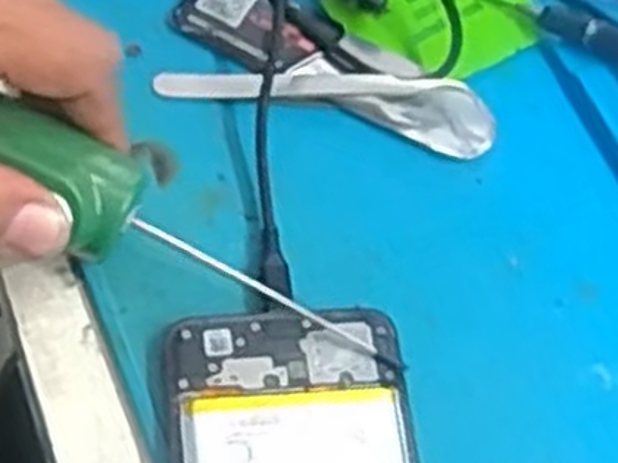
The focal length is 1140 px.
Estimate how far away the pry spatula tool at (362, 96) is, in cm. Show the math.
Edges: (159, 74), (494, 142)
Physical span parallel to the image plane ≈ 11.8 cm
Span in pixels = sqrt((494 - 159)^2 + (142 - 74)^2) = 342 px
Distance from the camera = focal length * physical span / span in pixels = 1140 * 11.8 / 342 = 39.3 cm
